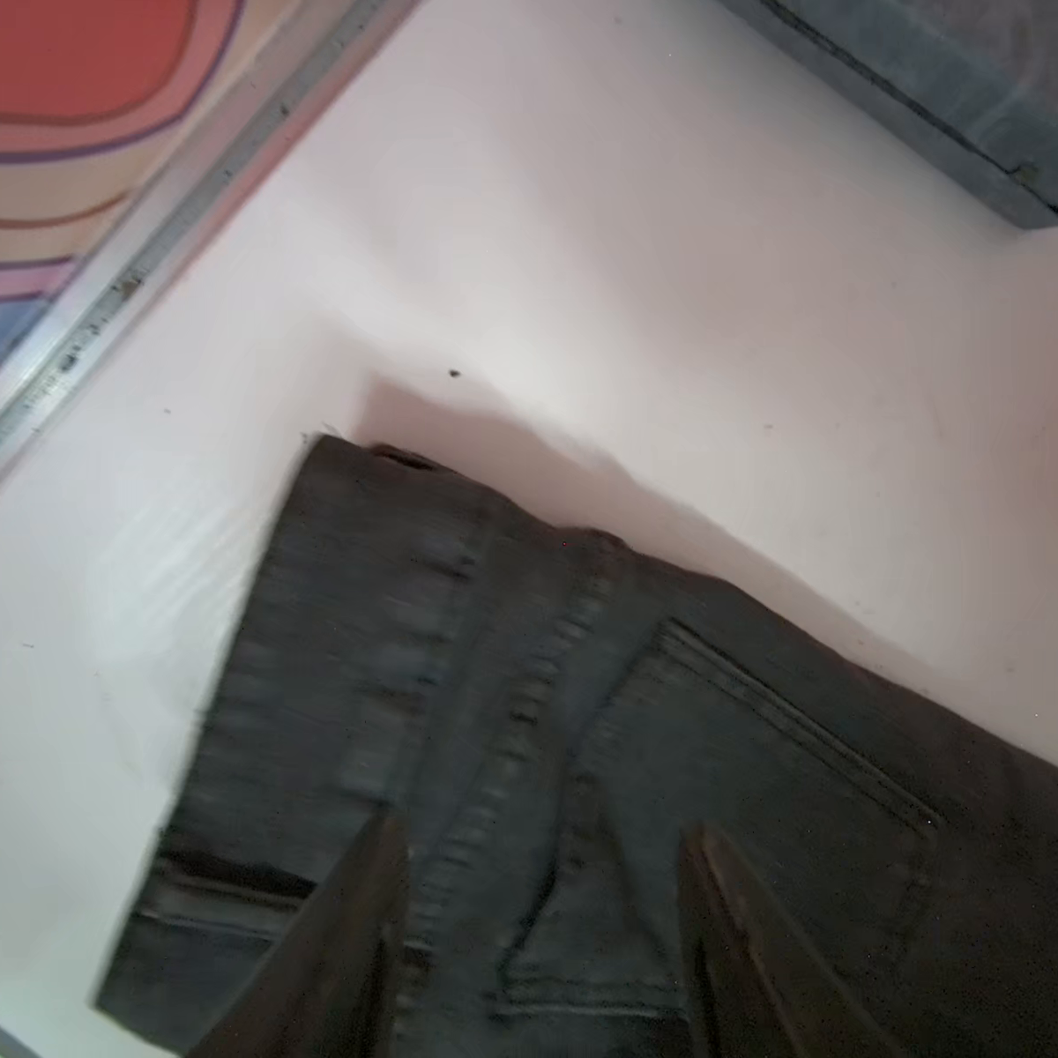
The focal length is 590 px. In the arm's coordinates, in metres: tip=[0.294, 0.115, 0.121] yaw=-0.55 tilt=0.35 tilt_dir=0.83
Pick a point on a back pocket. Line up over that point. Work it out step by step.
Back pocket: pixel (744, 732)
Where the gripper would land: (519, 664)
Gap right in the picture ~ 0.073 m
Gap up in the picture ~ -0.025 m
Picture right, in the arm's axes = (cos(yaw), sin(yaw)) = (cos(-0.55), sin(-0.55)) = (0.853, -0.523)
Picture up, in the arm's axes = (-sin(yaw), cos(yaw)) = (0.523, 0.853)
Move = gap right * picture right + gap up * picture up = 0.073 * (0.853, -0.523) + (-0.025) * (0.523, 0.853) = (0.049, -0.060) m
Goal = tip + move = (0.294, 0.115) + (0.049, -0.060) = (0.343, 0.055) m
Length of the move = sqrt(0.049**2 + (-0.060)**2) = 0.077 m
Already lined up (within 0.02 m)? 0.077 >= 0.02, so no
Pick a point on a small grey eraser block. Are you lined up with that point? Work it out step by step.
Small grey eraser block: pixel (973, 91)
Where the gripper would land: (519, 664)
Gap right in the picture ~ 0.124 m
Gap up in the picture ~ 0.151 m
Picture right, in the arm's axes = (cos(yaw), sin(yaw)) = (cos(-0.55), sin(-0.55)) = (0.853, -0.523)
Picture up, in the arm's axes = (-sin(yaw), cos(yaw)) = (0.523, 0.853)
Move = gap right * picture right + gap up * picture up = 0.124 * (0.853, -0.523) + 0.151 * (0.523, 0.853) = (0.185, 0.064) m
Goal = tip + move = (0.294, 0.115) + (0.185, 0.064) = (0.479, 0.179) m
Length of the move = sqrt(0.185**2 + 0.064**2) = 0.196 m
Lined up (within 0.02 m)? 0.196 >= 0.02, so no
